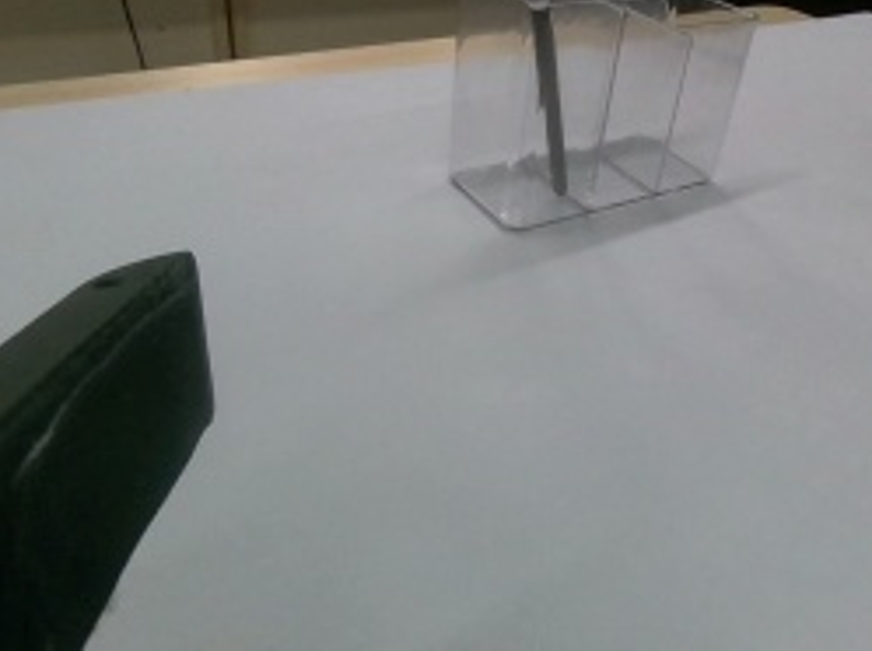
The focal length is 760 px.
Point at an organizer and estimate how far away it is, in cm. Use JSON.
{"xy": [649, 40], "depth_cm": 31.2}
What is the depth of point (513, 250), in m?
0.32
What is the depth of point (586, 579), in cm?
19.4
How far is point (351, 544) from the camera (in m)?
0.20
